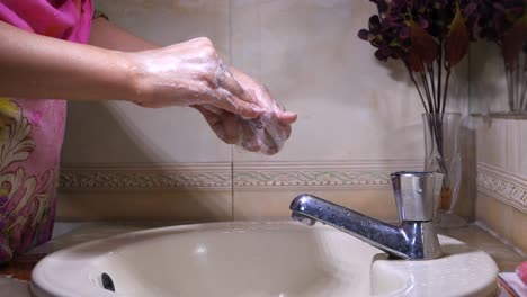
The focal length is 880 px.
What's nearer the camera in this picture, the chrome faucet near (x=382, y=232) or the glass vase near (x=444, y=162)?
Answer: The chrome faucet, I think.
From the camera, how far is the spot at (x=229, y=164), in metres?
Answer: Maybe 1.425m.
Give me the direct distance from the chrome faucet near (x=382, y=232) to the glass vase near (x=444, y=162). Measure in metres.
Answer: It's about 0.285m.
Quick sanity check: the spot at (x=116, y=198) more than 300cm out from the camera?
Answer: no
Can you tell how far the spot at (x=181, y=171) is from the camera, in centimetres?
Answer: 143.1cm from the camera.
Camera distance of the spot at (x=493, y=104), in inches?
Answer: Approximately 52.3in.
